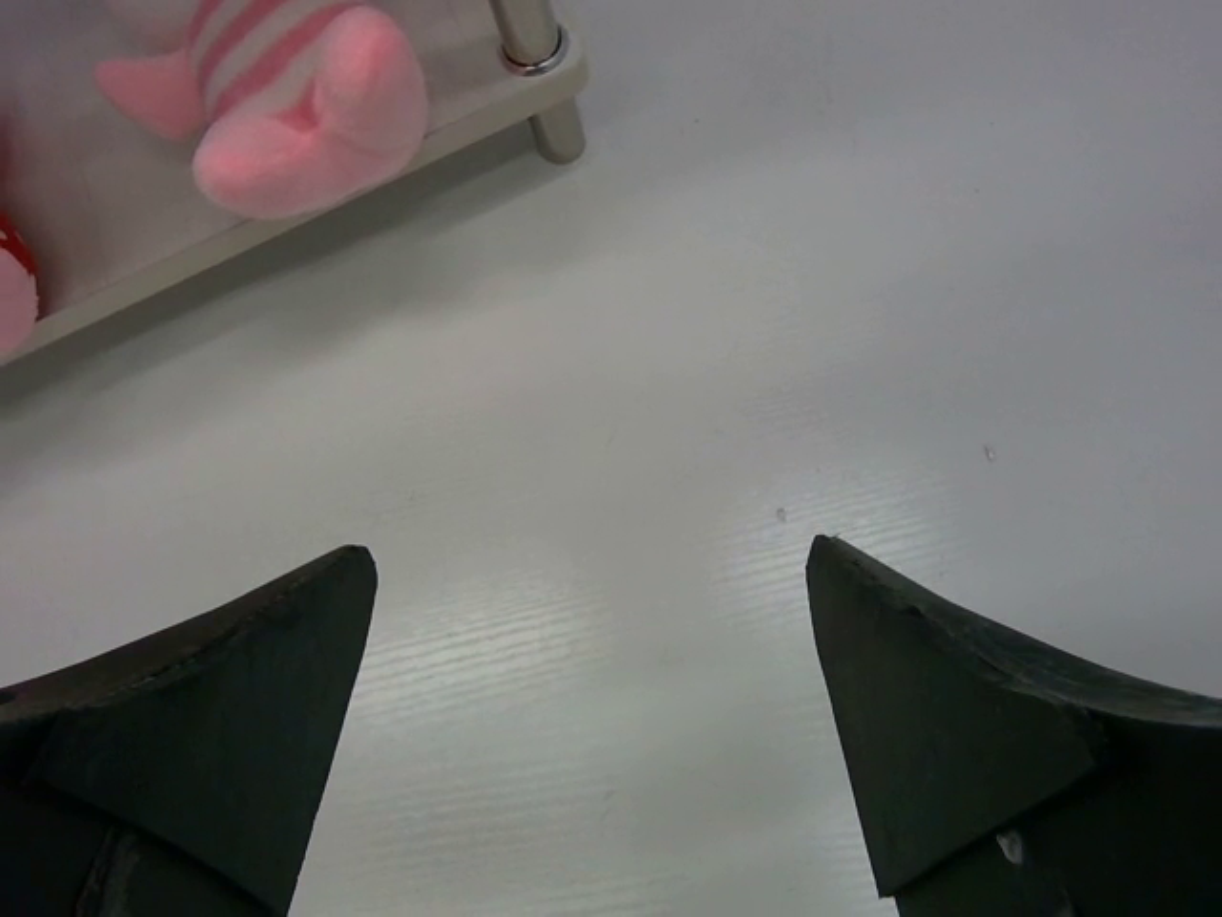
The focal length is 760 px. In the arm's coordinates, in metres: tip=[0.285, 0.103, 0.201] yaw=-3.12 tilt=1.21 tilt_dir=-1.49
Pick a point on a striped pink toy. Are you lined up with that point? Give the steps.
Striped pink toy: at (302, 90)
Spot straight below the gripper: (674, 645)
Error right in the image ≈ -0.111 m
Error up in the image ≈ 0.180 m
Image right, in the arm's axes = (cos(yaw), sin(yaw)) = (cos(-3.12), sin(-3.12)) = (-1.000, -0.022)
Image up, in the arm's axes = (-sin(yaw), cos(yaw)) = (0.022, -1.000)
Move = error right × image right + error up × image up = -0.111 × (-1.000, -0.022) + 0.180 × (0.022, -1.000) = (0.115, -0.178) m
Target = tip + move = (0.285, 0.103) + (0.115, -0.178) = (0.400, -0.075) m
Distance to move = √(0.115² + (-0.178)²) = 0.212 m
Lined up (within 0.02 m)? 0.212 ≥ 0.02, so no
